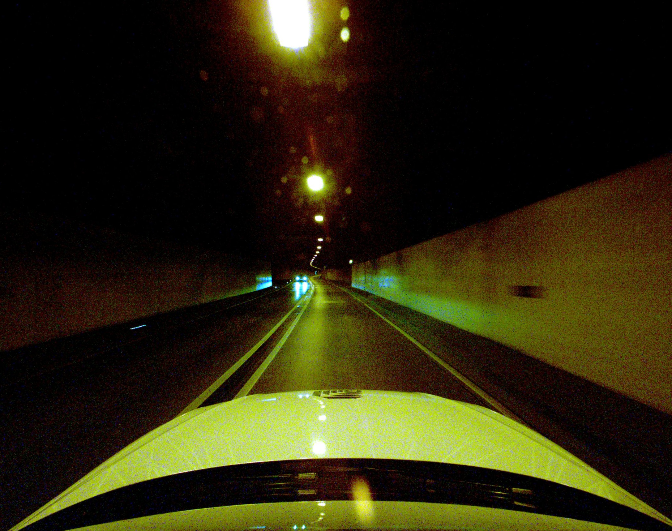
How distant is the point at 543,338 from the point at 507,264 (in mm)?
1614

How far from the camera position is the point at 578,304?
4178 mm

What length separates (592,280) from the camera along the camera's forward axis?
3965 millimetres

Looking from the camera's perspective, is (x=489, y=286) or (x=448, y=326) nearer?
(x=489, y=286)

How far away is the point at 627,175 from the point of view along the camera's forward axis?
353 centimetres

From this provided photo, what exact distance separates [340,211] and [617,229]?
13.0 metres

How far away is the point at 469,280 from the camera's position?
7.53 metres

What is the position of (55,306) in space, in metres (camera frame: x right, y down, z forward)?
(-6.24, 0.91, 6.58)

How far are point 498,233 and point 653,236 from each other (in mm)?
3102

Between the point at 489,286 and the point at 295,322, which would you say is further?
the point at 295,322

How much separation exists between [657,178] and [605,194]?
2.04 ft

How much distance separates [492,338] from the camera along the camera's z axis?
635 centimetres

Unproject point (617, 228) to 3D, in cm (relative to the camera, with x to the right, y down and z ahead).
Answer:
(337, -44, 365)

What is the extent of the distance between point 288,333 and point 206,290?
29.6ft

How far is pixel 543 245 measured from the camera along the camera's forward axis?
4.94 metres

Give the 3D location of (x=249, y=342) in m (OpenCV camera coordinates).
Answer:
(-1.97, 1.73, 6.77)

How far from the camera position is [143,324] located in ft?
27.5

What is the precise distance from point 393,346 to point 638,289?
3888mm

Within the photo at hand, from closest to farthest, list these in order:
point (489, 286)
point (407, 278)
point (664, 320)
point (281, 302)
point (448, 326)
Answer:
point (664, 320), point (489, 286), point (448, 326), point (407, 278), point (281, 302)

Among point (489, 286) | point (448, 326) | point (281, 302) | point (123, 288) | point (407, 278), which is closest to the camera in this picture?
point (489, 286)

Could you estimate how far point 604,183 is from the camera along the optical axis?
3856 millimetres

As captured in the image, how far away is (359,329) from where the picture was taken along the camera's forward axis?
8234 millimetres

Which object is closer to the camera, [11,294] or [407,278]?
[11,294]
